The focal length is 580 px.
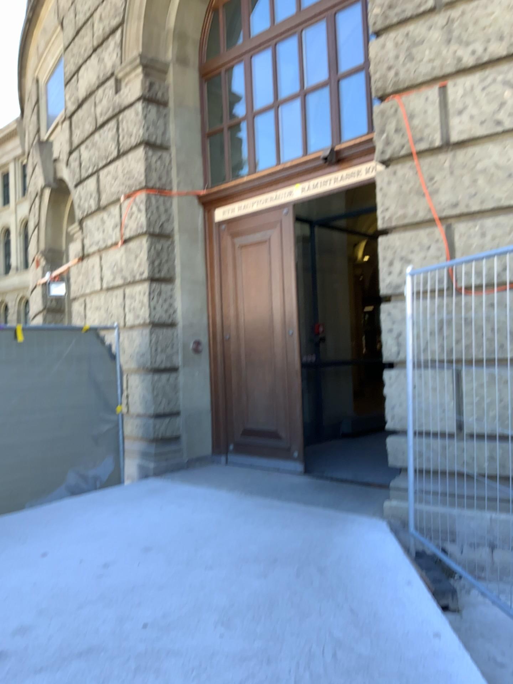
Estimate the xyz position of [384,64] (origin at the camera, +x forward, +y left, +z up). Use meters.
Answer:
(4.33, -0.96, 2.07)

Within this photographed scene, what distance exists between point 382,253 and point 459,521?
1985 millimetres

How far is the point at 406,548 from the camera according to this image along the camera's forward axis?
12.9 feet

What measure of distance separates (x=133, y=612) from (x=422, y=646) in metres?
1.50

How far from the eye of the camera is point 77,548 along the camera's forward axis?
412 cm

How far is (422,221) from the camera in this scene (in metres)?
4.17

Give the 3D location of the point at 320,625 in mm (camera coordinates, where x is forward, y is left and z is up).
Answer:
(2873, -314, -1422)

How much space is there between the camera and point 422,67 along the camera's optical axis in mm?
4164

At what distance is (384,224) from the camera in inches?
171

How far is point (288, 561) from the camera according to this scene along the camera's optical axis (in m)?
3.67

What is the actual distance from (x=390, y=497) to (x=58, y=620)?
2.53 meters

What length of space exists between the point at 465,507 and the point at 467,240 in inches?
71.9

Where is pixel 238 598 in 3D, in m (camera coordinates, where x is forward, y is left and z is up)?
(3.21, 0.11, -1.44)

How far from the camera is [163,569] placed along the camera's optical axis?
367 cm

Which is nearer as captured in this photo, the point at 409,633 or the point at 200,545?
the point at 409,633

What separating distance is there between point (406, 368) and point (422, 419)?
0.46 m

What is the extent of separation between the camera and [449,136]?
13.3 ft

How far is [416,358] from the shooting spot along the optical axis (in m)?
4.02

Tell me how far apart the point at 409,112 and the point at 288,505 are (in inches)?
127
